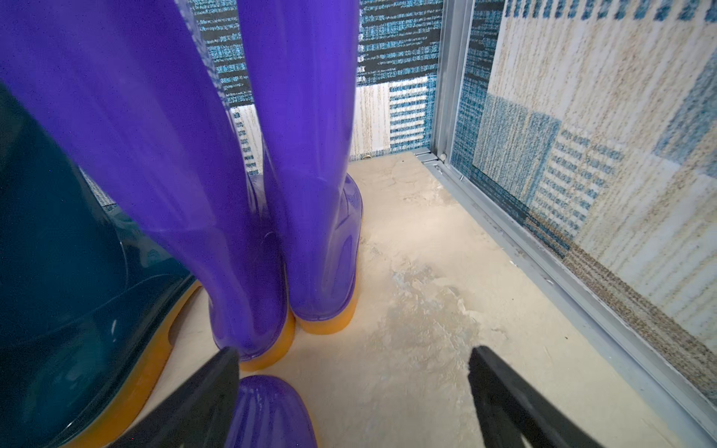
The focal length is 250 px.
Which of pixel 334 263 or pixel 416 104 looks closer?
pixel 334 263

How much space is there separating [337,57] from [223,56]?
37.2cm

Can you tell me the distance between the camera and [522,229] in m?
0.35

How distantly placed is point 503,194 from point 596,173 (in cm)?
13.4

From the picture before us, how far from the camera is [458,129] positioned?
46.0cm

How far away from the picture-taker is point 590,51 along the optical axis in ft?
0.77

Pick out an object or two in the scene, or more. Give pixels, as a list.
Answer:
- metal frame rail [543, 252]

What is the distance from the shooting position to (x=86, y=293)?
16.7 centimetres

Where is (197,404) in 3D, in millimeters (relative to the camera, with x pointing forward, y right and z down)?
(71, -44, 48)

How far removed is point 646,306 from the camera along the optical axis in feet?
0.76

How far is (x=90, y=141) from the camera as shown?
7.5 cm

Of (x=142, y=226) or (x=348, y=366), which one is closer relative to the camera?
(x=142, y=226)

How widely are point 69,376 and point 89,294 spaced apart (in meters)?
0.05

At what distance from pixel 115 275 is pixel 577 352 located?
35.4cm

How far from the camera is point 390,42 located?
1.312 ft

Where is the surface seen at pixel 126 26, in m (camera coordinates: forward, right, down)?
(0.068, -0.062, -0.049)

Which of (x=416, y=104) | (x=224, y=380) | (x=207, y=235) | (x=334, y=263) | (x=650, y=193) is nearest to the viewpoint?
(x=224, y=380)

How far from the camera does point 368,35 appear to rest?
390 mm
